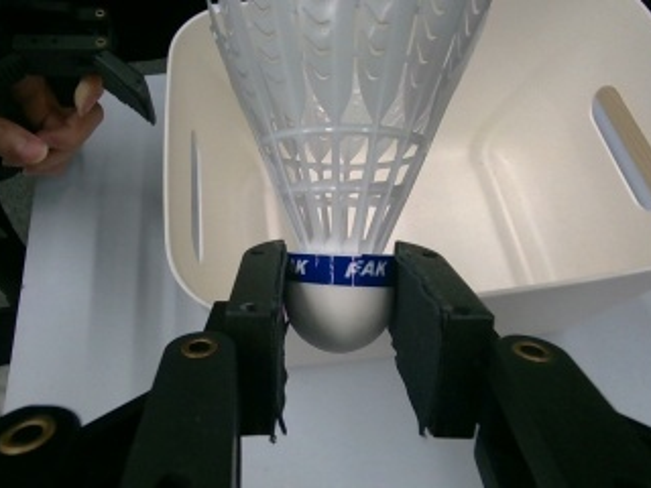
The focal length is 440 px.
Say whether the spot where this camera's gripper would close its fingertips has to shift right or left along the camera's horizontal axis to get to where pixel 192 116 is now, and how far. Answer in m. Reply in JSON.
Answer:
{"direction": "left", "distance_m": 0.078}

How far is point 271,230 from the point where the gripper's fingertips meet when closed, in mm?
237

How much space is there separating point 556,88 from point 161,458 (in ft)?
1.15

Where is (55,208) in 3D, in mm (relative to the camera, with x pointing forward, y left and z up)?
(346, 221, 29)

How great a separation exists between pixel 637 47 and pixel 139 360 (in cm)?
36.3

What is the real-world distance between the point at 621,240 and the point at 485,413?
0.26 meters

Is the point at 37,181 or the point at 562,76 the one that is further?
the point at 37,181

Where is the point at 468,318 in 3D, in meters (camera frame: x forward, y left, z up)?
(0.073, -0.023, -0.012)

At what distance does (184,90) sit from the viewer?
0.23 meters

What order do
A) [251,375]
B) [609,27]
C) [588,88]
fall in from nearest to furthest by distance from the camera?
[251,375] < [609,27] < [588,88]

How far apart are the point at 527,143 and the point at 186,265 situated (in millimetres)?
284

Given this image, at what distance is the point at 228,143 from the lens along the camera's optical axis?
31.2 cm

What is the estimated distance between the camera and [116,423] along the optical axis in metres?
0.06

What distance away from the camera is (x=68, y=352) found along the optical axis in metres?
0.30

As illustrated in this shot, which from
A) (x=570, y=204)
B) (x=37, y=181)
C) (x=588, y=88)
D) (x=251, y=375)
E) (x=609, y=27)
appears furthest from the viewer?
(x=37, y=181)

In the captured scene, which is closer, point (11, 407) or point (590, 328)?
point (11, 407)

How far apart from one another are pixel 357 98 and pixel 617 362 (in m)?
0.33

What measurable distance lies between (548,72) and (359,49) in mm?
296

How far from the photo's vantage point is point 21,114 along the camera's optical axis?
26.8 cm

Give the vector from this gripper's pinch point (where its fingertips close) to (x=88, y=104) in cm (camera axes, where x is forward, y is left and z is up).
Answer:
(14.1, 14.2, 9.0)

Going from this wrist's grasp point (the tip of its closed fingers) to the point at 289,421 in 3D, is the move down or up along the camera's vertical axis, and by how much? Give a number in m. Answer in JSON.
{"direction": "down", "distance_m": 0.110}

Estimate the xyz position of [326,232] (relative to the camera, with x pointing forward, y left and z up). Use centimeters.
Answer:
(8.9, 0.0, 0.2)

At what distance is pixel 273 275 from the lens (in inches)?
3.38

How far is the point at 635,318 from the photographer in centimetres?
33.3

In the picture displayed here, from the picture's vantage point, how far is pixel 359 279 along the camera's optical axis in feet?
0.30

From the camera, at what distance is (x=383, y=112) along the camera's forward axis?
8.1 centimetres

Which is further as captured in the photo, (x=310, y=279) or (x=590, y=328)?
(x=590, y=328)
